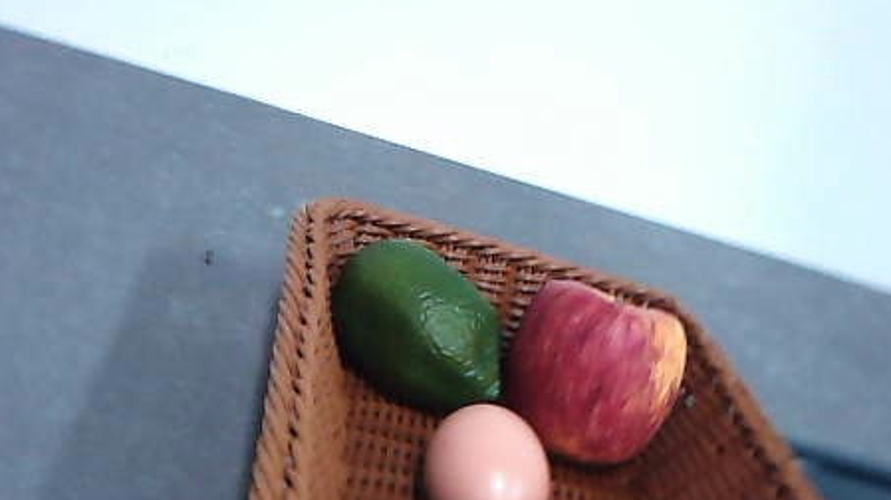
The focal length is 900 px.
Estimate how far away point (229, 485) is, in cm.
32.1
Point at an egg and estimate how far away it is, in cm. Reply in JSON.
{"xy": [485, 457], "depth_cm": 30.3}
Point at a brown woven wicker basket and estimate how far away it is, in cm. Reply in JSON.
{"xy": [719, 477], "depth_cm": 35.2}
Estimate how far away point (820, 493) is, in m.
0.46
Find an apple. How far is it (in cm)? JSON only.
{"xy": [596, 366], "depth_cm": 34.7}
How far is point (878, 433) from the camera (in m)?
0.55
